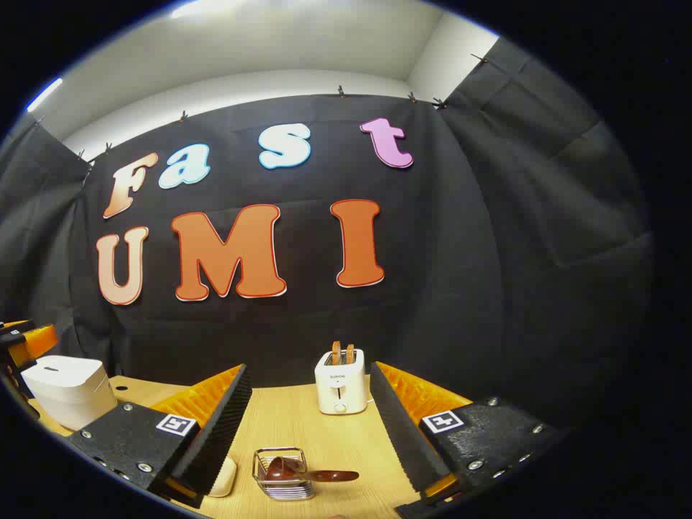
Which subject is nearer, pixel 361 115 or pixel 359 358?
pixel 359 358

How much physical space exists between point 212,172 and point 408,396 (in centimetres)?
85.1

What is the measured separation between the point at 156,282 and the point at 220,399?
2.334 feet

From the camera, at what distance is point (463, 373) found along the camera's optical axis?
0.605m

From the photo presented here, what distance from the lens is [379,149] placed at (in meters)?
0.754

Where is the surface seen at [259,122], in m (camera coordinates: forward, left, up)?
(0.714, 0.310, 0.625)

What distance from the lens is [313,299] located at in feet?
2.186

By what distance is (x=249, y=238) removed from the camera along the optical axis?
625 millimetres

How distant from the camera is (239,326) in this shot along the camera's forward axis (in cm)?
61.6

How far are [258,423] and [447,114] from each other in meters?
1.470

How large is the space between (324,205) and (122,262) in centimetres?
76.3

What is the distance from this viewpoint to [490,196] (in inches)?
25.83

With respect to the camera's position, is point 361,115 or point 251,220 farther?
point 361,115

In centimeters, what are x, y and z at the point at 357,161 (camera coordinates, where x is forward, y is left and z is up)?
(73.7, -5.3, 38.6)

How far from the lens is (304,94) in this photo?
2.780ft

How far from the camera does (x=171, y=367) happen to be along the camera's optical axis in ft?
1.802

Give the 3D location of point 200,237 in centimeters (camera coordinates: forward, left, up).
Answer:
(59.2, 43.5, 7.9)

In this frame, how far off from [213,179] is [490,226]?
3.086 feet

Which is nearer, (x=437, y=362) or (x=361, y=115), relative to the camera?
(x=437, y=362)

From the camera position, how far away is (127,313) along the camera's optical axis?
51.0cm

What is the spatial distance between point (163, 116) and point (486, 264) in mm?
1633
